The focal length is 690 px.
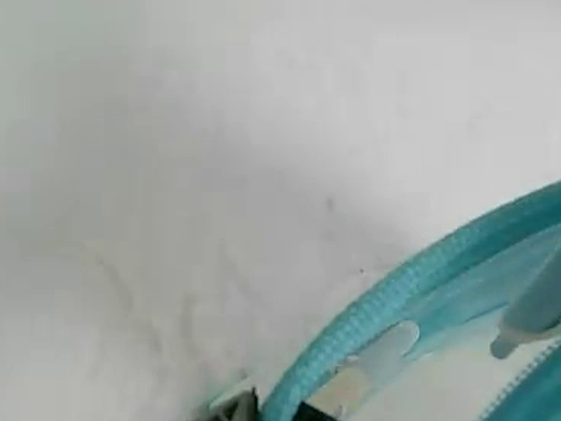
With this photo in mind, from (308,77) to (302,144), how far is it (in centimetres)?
3.5

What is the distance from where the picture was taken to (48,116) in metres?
0.342

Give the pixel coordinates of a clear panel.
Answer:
[459,380]

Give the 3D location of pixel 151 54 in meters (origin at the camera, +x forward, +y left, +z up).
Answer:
(0.351, 0.064, 0.077)

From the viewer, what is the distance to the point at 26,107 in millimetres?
343

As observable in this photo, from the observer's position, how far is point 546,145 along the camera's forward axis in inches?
13.23

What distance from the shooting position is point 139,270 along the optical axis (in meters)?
0.318

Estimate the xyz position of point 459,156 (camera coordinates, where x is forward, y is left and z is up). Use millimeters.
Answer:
(335, -87, 26)

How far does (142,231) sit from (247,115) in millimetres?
76

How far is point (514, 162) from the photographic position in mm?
334

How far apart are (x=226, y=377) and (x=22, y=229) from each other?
0.387 ft

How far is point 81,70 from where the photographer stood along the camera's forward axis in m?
0.349

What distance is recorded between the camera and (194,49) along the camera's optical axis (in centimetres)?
35.2

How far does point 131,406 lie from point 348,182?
0.143 meters

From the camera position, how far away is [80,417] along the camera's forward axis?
0.299 meters
